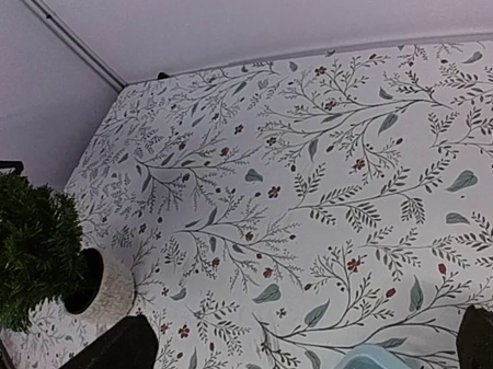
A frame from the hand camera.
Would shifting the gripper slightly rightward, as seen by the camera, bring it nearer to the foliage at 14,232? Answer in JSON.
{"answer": "no"}
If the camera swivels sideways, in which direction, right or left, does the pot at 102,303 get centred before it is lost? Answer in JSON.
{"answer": "left"}
